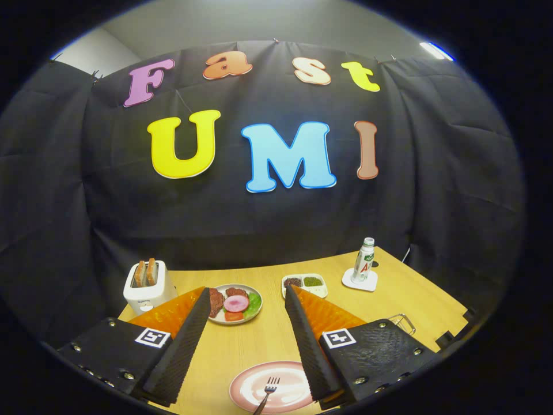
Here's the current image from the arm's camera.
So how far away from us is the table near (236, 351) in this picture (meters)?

0.306 meters

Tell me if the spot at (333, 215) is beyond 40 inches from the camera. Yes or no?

no

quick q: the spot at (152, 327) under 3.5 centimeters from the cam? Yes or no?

no

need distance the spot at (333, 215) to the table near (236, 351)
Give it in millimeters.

686 millimeters

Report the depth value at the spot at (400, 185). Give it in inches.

34.1 inches

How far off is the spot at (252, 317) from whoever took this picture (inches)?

16.6 inches

